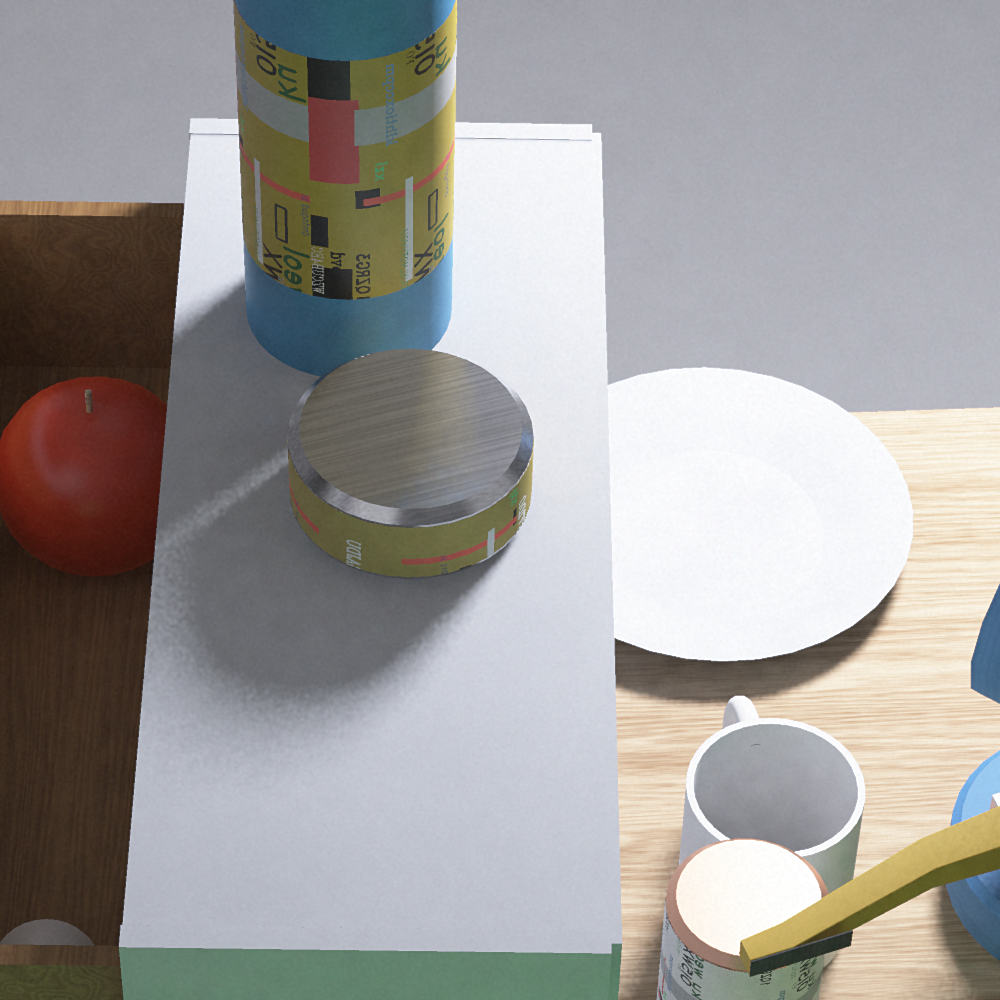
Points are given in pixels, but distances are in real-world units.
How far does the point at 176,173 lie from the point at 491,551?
1.645 metres

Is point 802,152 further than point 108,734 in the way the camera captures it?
Yes

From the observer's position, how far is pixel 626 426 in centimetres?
182.7

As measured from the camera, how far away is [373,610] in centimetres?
128.1

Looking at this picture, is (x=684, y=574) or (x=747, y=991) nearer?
(x=747, y=991)

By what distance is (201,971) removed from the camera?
46.91 inches

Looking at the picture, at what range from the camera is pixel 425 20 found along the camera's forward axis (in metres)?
1.250

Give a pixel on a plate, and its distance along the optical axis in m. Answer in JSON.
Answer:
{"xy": [746, 515], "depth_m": 1.799}

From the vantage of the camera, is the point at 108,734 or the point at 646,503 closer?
the point at 108,734

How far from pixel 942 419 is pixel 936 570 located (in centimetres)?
10.1

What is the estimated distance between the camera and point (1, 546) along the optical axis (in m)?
1.451

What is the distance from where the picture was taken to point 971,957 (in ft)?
5.342

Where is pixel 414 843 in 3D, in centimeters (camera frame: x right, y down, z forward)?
(-2.8, 11.1, 121.3)

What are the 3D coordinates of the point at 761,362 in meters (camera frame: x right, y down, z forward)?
(0.193, -0.101, 2.768)

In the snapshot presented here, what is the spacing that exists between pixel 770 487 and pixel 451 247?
490 mm

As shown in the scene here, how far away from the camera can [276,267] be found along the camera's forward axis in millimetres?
1329

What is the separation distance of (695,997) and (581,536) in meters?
0.274

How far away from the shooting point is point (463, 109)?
2954mm
